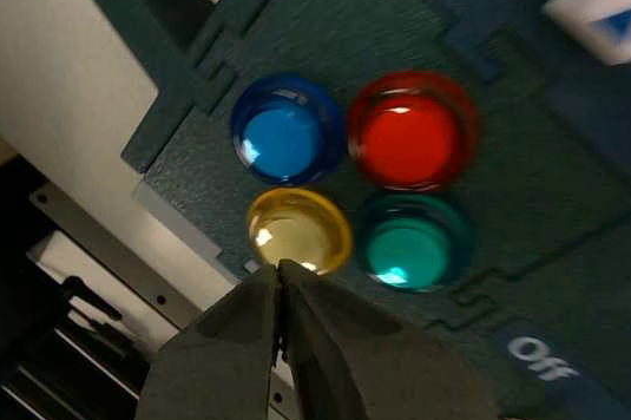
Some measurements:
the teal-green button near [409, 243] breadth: 0.9 in
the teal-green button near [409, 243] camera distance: 5.4 in
